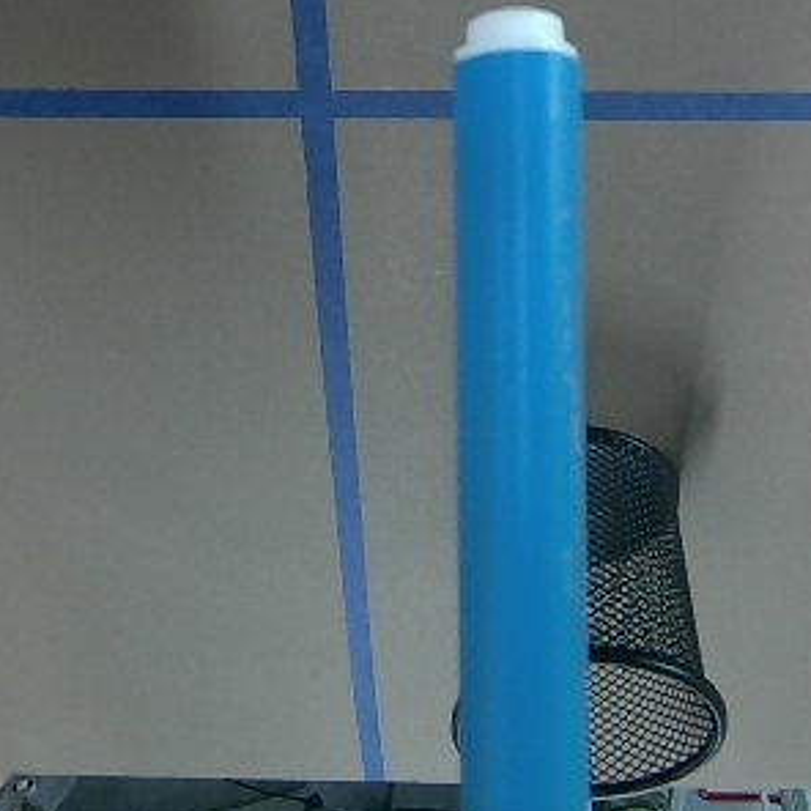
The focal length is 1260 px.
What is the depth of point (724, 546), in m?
0.51
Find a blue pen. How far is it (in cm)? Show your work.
Location: (519, 100)
Opposite edges: (458, 451), (581, 450)
Size in pixels = √((581 - 458)² + (451 - 450)²) = 123 px
Actual size ≈ 1.3 cm
Depth = focal length × actual size / size in pixels = 1260 × 1.3 / 123 = 13.3 cm
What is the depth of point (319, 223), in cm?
40.8
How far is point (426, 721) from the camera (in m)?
0.60
